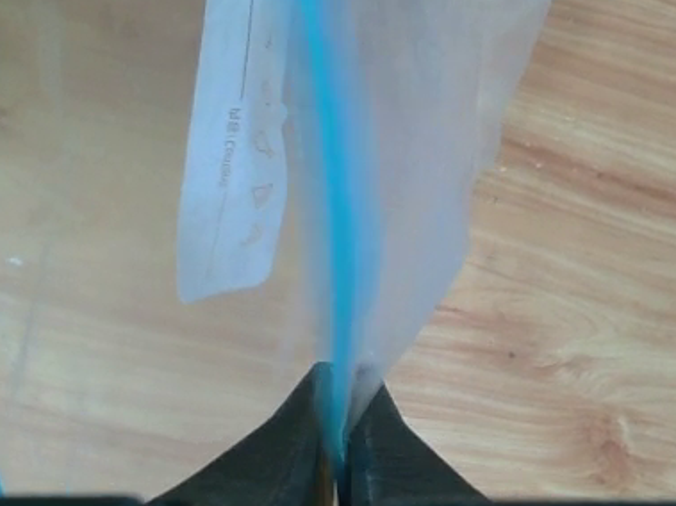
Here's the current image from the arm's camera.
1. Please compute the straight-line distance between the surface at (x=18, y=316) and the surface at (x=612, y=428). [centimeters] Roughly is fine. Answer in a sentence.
They're about 31 centimeters apart.
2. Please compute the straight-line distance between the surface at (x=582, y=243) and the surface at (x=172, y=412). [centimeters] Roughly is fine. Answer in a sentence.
They're about 23 centimeters apart.
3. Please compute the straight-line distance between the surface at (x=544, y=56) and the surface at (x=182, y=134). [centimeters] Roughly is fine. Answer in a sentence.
They're about 19 centimeters apart.
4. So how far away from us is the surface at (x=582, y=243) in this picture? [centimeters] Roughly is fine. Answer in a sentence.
It's roughly 36 centimeters from the lens.
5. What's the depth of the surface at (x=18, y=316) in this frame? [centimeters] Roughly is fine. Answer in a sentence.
The camera is 35 centimeters from the surface at (x=18, y=316).
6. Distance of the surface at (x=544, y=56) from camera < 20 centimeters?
no
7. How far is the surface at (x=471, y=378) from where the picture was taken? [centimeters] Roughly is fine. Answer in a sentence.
The camera is 36 centimeters from the surface at (x=471, y=378).
